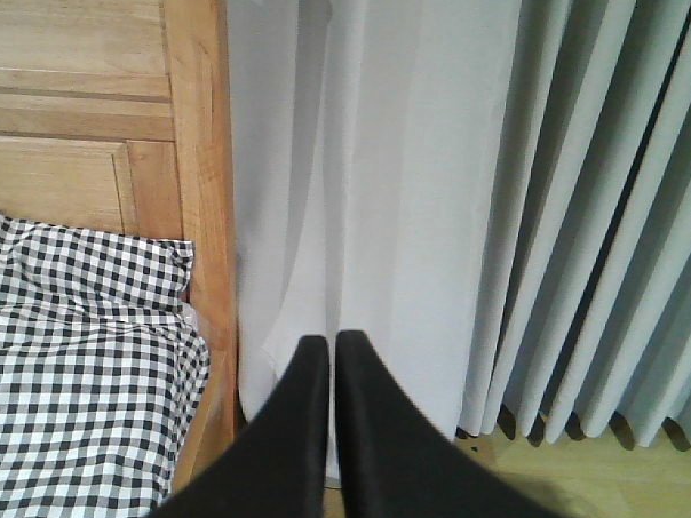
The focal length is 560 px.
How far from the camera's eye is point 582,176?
3.331ft

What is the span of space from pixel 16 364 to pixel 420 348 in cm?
61.1

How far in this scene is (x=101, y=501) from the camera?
1.798 ft

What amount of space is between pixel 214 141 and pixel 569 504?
1.013m

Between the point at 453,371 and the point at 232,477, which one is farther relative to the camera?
the point at 453,371

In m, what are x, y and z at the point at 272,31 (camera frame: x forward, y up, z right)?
(0.793, 0.325, -0.103)

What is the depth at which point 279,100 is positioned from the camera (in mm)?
839

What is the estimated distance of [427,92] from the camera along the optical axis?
2.657ft

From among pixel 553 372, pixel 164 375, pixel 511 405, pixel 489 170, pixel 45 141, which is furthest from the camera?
pixel 511 405

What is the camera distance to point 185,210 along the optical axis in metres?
0.778

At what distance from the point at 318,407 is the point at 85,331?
0.677m

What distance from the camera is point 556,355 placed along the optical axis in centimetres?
117.1

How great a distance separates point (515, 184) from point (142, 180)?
1.955 feet

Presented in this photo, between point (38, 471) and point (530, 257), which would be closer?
point (38, 471)

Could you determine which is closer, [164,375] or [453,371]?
[164,375]

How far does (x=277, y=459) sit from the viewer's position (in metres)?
0.074

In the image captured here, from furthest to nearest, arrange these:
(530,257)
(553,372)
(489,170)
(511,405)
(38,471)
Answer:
(511,405)
(553,372)
(530,257)
(489,170)
(38,471)

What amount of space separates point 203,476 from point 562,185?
98.9 centimetres

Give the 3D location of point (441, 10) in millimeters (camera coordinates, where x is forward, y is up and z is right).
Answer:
(761, 337, 129)

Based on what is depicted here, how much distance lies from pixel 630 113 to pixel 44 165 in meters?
0.879

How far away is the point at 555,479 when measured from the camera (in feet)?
4.085

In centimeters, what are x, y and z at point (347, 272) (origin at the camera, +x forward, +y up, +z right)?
(87.7, -2.1, 0.3)

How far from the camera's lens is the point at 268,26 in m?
0.789
